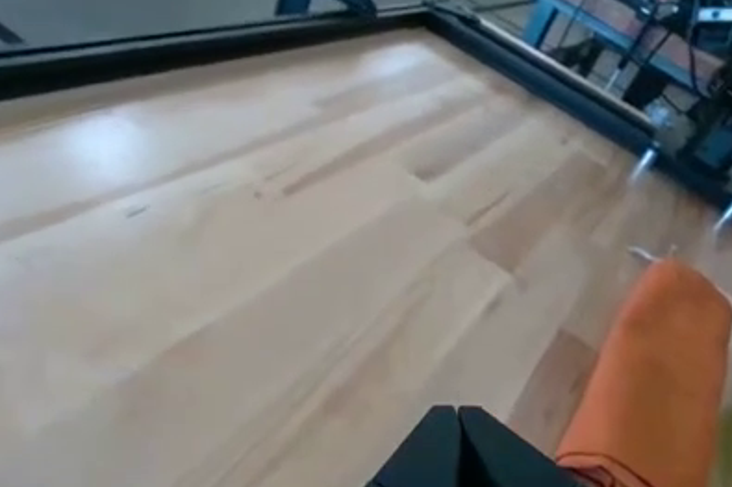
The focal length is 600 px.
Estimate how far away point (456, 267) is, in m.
0.383
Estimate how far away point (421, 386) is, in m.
0.297
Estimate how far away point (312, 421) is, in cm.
25.8
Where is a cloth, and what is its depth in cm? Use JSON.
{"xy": [636, 449], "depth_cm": 28.1}
